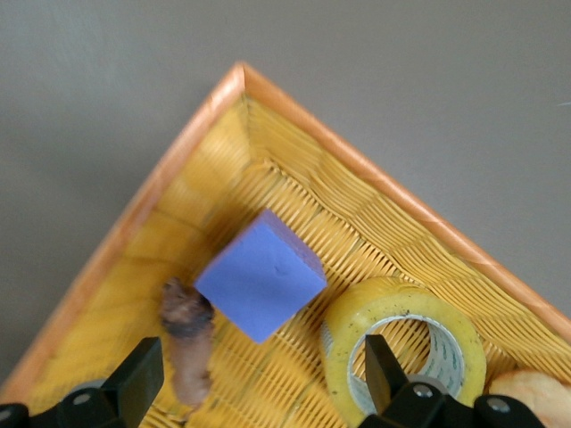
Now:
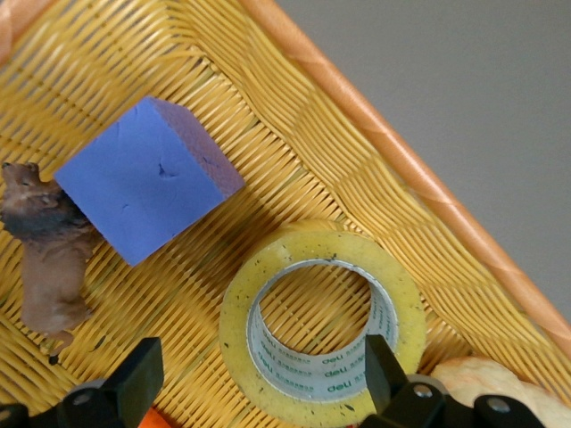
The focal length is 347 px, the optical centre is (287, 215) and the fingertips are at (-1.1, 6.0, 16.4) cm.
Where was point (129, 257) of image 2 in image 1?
[256, 338]
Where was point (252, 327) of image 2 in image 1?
[350, 375]
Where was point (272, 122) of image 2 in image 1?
[335, 209]
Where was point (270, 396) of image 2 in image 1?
out of view
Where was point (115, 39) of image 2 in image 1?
[214, 170]
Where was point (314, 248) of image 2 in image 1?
[392, 308]
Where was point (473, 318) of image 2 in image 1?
[515, 340]
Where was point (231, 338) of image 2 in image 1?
[337, 386]
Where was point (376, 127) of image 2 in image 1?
[430, 219]
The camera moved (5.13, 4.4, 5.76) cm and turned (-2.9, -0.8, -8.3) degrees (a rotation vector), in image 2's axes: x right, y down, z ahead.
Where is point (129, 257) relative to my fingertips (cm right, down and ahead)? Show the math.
In image 1: (256, 338)
Lens distortion: small
Without the rotation = (256, 338) rotated by (2.9, 0.8, 8.3) degrees = (245, 313)
Disparity in x = 245 - 129 = 116 px
Pixels from centre = 245 - 287 = -42 px
Depth = (focal length × move right - pixels from centre × move ahead) / disparity = (347 × 5.13 - (-42) × 5.76) / 116 = (1780.11 - (-241.92)) / 116 = 2022.03 / 116 = 17.4 cm
Right of the camera = (x - centre x) × depth / focal length = (129 - 287) × 17.4 / 347 = -7.9 cm
Down from the camera = (y - centre y) × depth / focal length = (257 - 215) × 17.4 / 347 = 2.1 cm
Offset = (right, down, depth) - fingertips = (-7.9, 2.1, 17.4) - (-1.1, 6.0, 16.4) = (-6.8, -3.9, 1.0) cm
Between the fingers? no
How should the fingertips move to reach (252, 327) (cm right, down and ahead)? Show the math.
In image 1: (350, 375)
Lens distortion: small
Without the rotation = (350, 375) rotated by (2.9, 0.8, 8.3) degrees = (331, 362)
Disparity in x = 331 - 252 = 79 px
Pixels from centre = 331 - 287 = 44 px
Depth = (focal length × move right - pixels from centre × move ahead) / disparity = (347 × 5.13 - 44 × 5.76) / 79 = (1780.11 - 253.44) / 79 = 1526.67 / 79 = 19.3 cm
Right of the camera = (x - centre x) × depth / focal length = (252 - 287) × 19.3 / 347 = -1.9 cm
Down from the camera = (y - centre y) × depth / focal length = (327 - 215) × 19.3 / 347 = 6.2 cm
Offset = (right, down, depth) - fingertips = (-1.9, 6.2, 19.3) - (-1.1, 6.0, 16.4) = (-0.8, 0.2, 2.9) cm
Between the fingers? no
